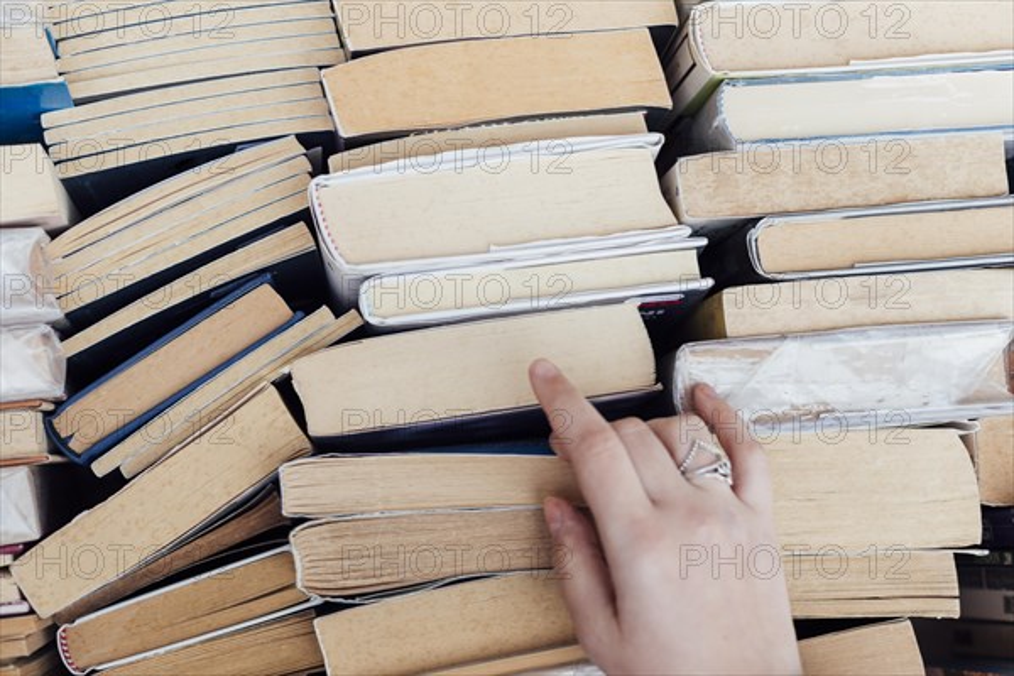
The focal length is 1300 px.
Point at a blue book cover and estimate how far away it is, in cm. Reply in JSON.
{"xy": [171, 399], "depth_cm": 60.7}
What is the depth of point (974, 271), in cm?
61.4
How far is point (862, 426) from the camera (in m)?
0.611
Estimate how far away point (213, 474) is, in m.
0.591
